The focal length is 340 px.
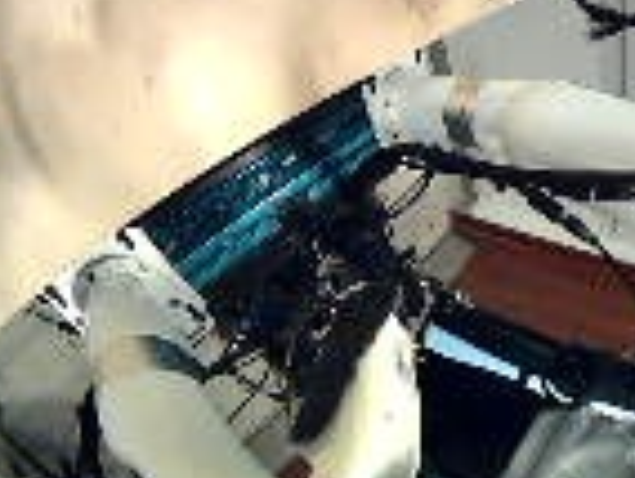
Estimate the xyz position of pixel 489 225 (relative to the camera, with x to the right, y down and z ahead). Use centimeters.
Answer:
(89.2, -3.2, 167.1)

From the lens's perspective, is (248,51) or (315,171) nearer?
(248,51)

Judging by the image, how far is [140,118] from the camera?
0.954 ft

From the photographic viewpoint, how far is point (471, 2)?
17.01 inches

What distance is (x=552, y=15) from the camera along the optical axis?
2.510ft

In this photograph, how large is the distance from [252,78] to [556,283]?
1.648 metres

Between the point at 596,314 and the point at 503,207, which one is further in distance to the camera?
the point at 503,207

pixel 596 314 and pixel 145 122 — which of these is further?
pixel 596 314

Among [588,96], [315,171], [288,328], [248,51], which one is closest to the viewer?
[588,96]

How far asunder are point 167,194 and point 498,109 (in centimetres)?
36.5

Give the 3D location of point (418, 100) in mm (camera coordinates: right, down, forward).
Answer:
(130, -184, 418)

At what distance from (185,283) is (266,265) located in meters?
0.115

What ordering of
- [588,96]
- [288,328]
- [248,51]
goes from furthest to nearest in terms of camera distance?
[288,328], [248,51], [588,96]

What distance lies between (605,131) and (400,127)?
0.301 meters

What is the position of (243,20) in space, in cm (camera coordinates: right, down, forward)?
(-8.6, -20.0, 29.3)

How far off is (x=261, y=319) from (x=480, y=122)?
0.417 meters

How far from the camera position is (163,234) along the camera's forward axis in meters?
0.396

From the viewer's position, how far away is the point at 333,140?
18.22 inches

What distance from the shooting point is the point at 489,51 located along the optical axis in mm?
1077

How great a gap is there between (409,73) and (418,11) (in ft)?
0.314

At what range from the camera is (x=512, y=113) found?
0.941 ft

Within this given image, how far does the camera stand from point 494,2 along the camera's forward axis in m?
0.463

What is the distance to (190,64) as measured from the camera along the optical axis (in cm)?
29.1
